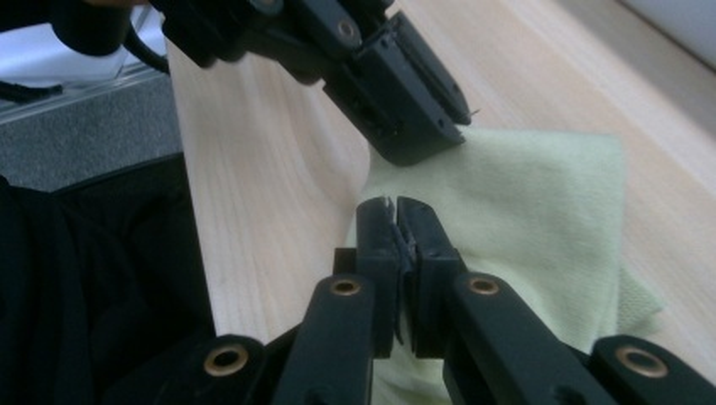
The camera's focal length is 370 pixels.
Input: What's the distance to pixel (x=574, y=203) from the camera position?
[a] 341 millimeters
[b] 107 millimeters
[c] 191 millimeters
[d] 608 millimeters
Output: b
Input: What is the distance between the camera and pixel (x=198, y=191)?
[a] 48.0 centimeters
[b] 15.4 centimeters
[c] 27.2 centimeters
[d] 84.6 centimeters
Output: b
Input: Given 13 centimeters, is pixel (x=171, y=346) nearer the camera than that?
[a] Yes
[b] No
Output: b
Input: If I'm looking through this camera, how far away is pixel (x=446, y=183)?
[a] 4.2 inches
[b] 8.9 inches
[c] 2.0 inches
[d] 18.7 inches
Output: a
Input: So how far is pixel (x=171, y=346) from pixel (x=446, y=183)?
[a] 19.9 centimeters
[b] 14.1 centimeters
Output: a
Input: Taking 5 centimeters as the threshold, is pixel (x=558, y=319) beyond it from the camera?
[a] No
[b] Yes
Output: b
